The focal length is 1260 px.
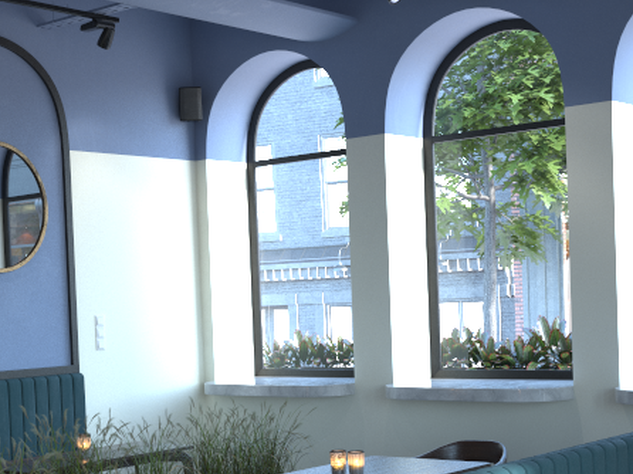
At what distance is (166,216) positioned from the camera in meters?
9.35

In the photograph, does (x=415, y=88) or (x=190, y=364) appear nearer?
(x=415, y=88)

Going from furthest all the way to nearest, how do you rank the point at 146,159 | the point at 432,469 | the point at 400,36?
the point at 146,159, the point at 400,36, the point at 432,469

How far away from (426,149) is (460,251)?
2.50ft

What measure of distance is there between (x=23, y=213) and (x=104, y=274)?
2.71 feet

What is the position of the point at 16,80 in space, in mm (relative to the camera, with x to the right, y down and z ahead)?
(-1980, -1035, 8282)

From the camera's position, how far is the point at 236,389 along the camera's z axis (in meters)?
8.96

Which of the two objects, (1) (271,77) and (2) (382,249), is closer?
(2) (382,249)

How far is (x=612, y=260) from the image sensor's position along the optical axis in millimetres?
7620

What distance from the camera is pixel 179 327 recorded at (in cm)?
937

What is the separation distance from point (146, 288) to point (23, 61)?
6.12 feet

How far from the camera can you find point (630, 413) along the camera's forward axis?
24.7ft

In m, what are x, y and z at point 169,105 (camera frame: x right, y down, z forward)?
(-1.10, -0.98, 9.45)

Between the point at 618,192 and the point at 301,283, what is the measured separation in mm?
2790

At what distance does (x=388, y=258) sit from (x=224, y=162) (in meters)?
1.82

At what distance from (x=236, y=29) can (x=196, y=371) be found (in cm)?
256

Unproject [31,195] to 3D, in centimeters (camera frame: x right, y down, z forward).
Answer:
(-189, -28, 831)

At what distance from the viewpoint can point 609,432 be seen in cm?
760

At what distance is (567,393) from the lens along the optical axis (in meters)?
7.69

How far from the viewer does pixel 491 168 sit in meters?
8.68

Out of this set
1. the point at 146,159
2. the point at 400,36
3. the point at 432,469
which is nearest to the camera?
the point at 432,469

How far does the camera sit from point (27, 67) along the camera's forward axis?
8372 millimetres

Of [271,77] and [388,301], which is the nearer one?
[388,301]
